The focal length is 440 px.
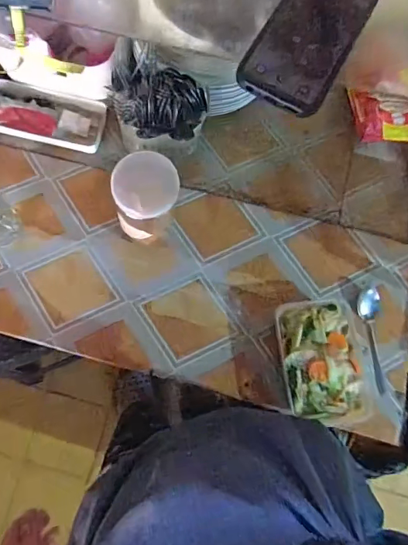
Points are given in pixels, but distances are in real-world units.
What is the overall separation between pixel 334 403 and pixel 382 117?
485 millimetres

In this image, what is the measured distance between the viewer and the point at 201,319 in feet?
2.374

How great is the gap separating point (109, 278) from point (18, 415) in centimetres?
94.0

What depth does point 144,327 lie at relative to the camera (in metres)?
0.707

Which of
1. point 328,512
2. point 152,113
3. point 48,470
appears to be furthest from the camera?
point 48,470

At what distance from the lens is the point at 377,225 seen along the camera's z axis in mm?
780

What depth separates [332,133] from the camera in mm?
781

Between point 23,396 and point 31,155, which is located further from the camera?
point 23,396

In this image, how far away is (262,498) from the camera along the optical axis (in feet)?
1.245

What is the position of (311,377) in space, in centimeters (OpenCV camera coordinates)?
(15.4, 14.7, 67.7)

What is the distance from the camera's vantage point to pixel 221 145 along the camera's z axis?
754 mm

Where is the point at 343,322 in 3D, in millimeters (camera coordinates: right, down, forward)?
(207, 70, 691)

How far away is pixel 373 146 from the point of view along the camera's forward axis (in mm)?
779

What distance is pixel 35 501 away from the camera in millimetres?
1336

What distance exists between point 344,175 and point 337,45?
0.413 m

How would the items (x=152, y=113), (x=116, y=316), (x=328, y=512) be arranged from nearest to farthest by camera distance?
1. (x=328, y=512)
2. (x=152, y=113)
3. (x=116, y=316)

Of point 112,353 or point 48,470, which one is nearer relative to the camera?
point 112,353

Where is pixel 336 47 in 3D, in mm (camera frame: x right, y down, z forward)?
(122, -207, 389)

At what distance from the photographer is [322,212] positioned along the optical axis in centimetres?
76.7

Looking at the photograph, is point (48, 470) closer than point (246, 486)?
No

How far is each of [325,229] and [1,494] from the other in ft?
4.074

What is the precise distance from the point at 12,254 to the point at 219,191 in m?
0.361

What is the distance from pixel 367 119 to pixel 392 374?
431mm
